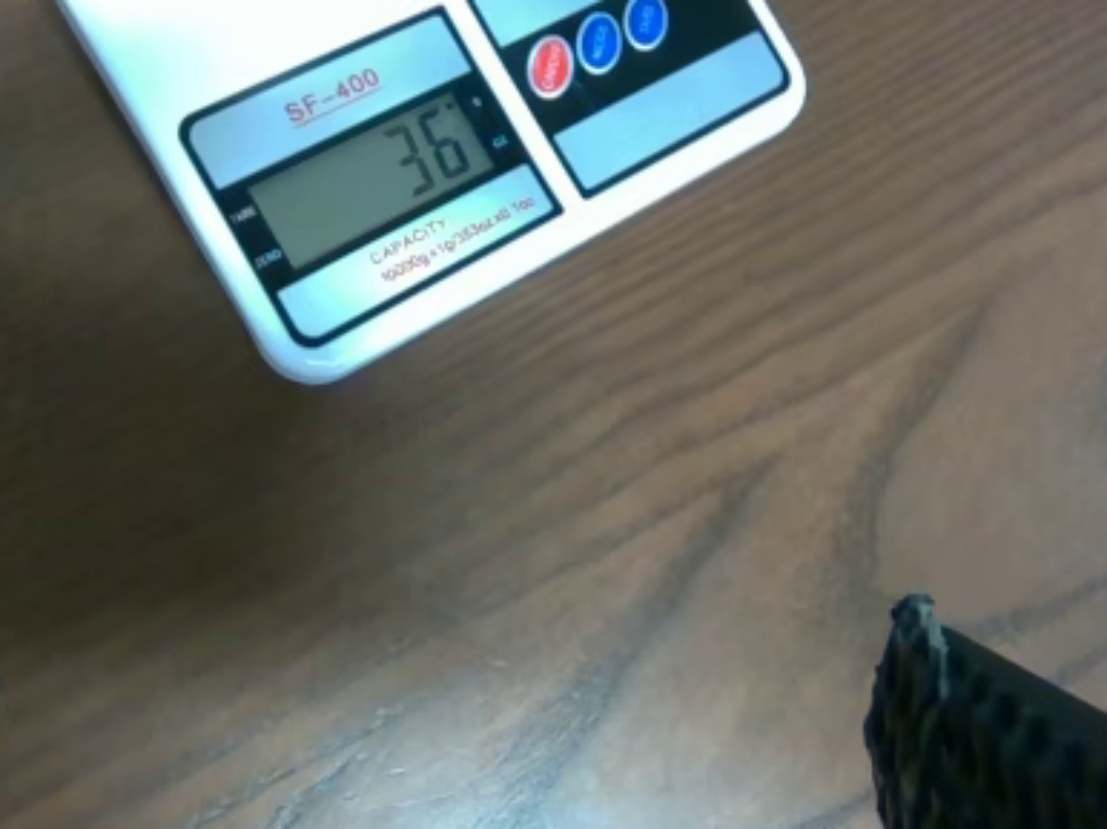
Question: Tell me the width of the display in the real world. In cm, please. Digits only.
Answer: 2.1

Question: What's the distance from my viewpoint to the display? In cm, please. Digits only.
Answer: 20.4

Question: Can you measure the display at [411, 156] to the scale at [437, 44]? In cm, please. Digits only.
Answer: 2.8

